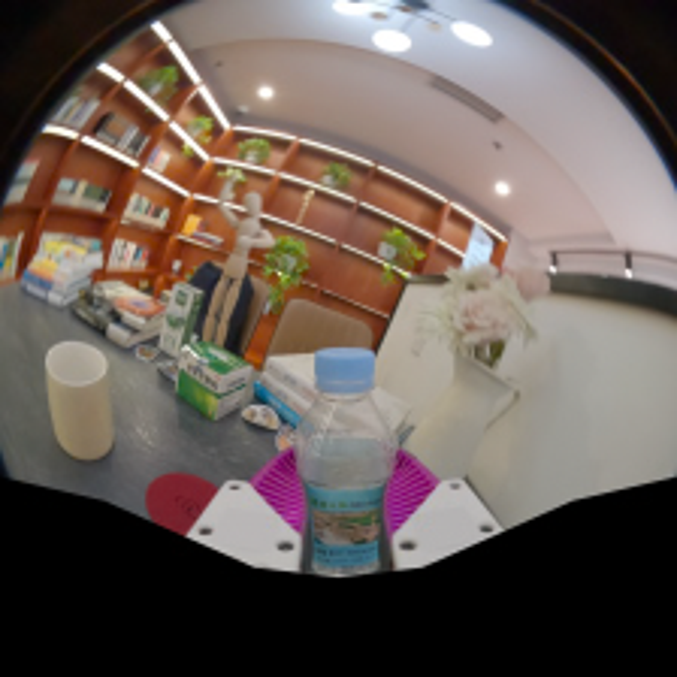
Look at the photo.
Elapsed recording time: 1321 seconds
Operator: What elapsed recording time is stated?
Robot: The stated elapsed recording time is 1321 seconds.
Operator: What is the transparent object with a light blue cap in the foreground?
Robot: It is a plastic bottle with a printed label.
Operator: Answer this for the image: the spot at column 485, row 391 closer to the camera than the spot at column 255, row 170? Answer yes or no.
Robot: yes
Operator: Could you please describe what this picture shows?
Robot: The picture shows a capped bottle in front of a gripper, with a cup, boxes and books on a grey table, a vase of pale flowers, and wooden shelves with books and plants in the background.
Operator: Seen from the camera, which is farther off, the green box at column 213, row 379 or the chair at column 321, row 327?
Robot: the chair
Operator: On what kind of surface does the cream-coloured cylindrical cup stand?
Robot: A dark grey tabletop.
